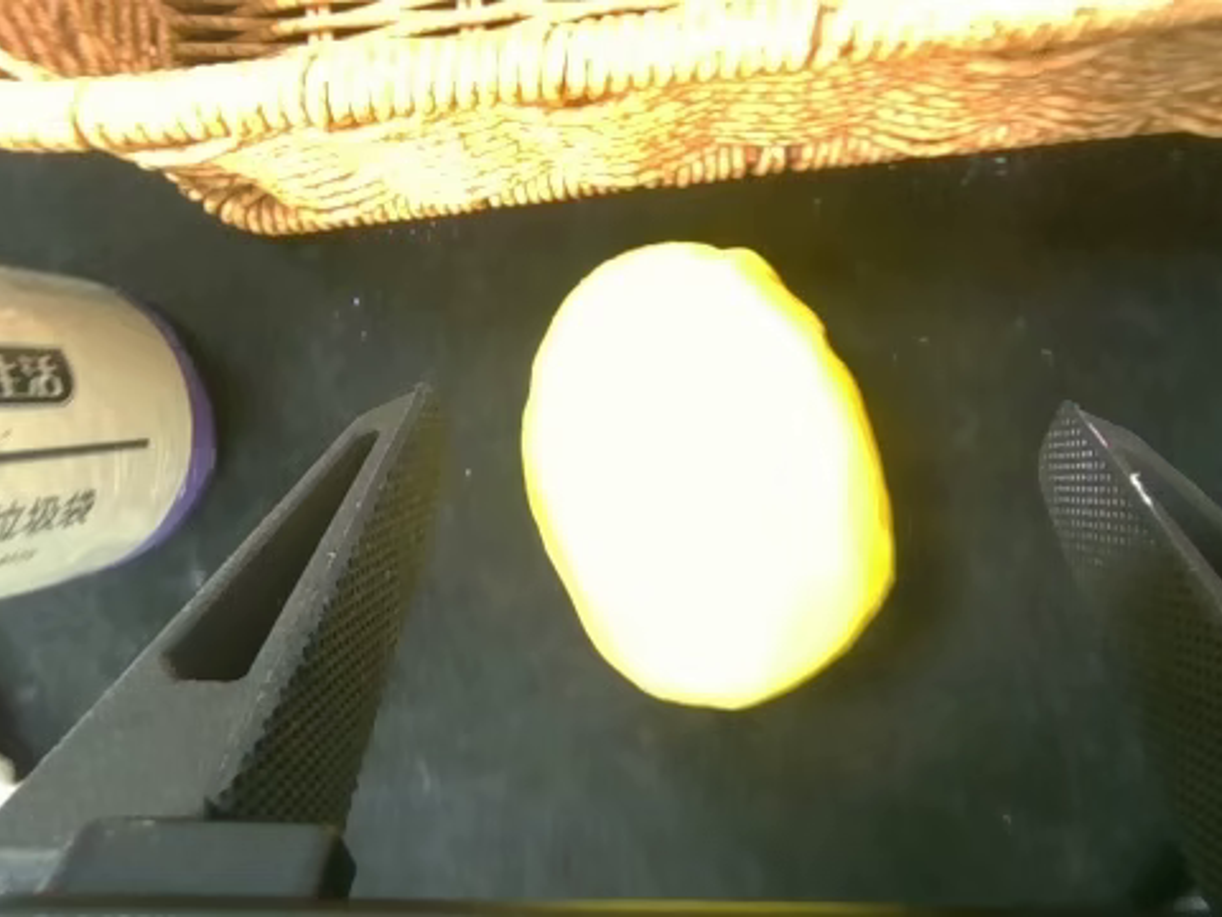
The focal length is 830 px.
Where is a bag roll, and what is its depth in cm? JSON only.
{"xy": [11, 472], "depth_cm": 13.1}
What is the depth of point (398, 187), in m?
0.157
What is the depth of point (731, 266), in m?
0.128
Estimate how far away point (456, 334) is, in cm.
17.4
